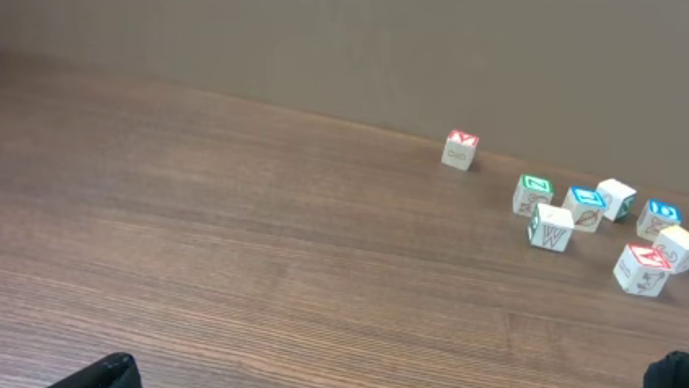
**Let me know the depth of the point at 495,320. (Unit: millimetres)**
Close to 365 millimetres.

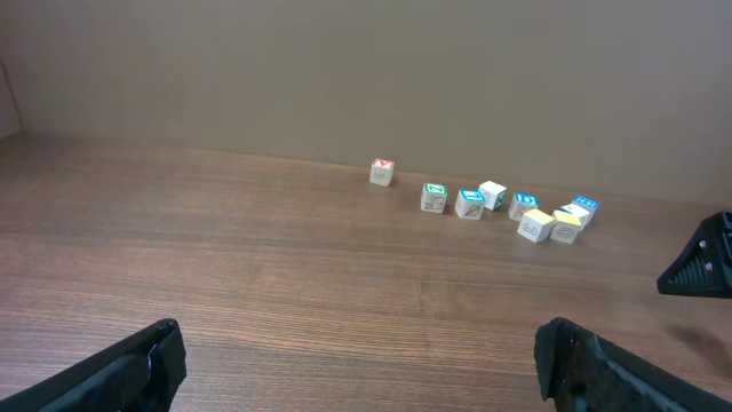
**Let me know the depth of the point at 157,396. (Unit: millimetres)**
Close to 83 millimetres.

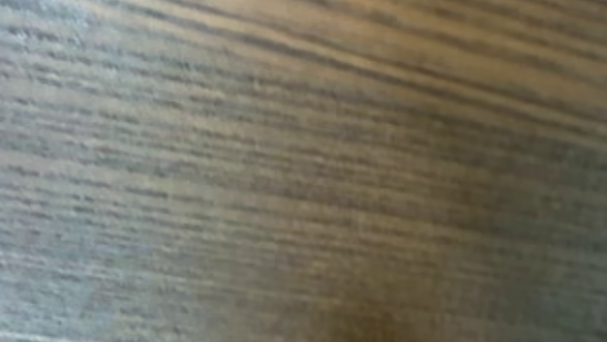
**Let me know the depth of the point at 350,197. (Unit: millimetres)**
Close to 107 millimetres.

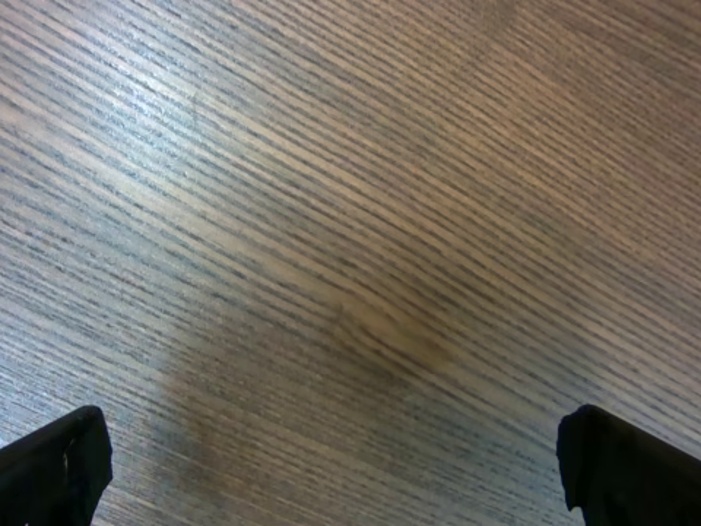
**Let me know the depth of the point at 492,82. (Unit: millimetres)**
Close to 125 millimetres.

